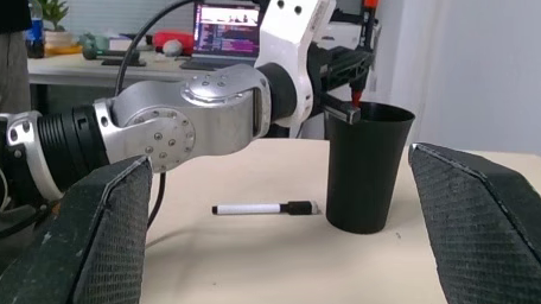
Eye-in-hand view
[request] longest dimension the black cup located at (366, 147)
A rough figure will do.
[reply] About 5 inches.
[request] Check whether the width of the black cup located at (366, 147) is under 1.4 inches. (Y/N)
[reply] N.
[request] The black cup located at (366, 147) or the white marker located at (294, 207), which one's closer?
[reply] The black cup.
